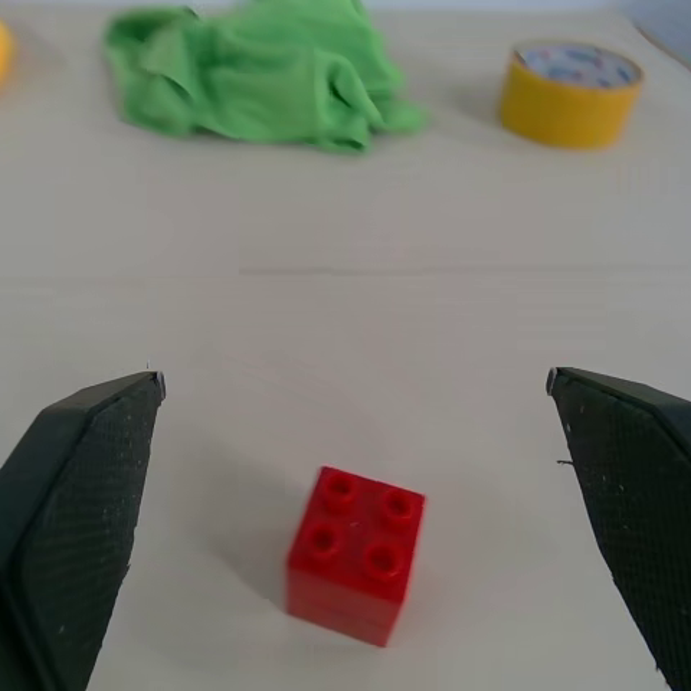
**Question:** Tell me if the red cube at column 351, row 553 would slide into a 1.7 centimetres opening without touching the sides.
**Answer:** no

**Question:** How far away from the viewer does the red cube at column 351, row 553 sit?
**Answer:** 15.1 centimetres

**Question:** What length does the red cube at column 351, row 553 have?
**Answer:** 4.6 centimetres

